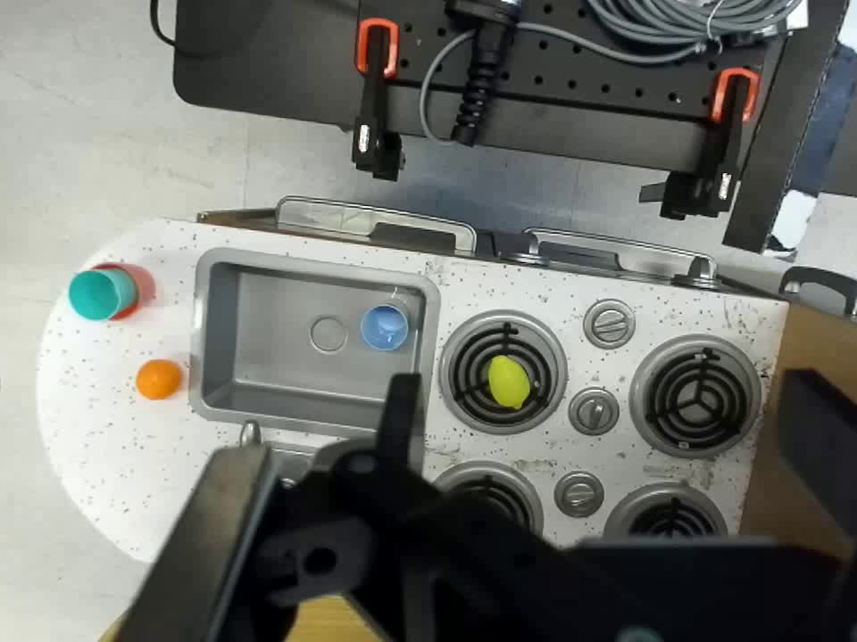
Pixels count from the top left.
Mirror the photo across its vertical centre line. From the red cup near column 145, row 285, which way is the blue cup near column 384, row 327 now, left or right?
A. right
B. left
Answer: B
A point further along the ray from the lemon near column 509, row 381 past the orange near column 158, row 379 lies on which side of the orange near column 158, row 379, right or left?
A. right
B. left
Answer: B
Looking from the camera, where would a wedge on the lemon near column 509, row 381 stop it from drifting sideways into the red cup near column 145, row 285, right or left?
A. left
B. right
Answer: A
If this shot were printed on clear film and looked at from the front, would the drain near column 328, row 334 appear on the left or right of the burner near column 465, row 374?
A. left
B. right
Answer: A
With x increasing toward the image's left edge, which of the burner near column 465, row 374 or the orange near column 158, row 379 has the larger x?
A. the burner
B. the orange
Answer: B
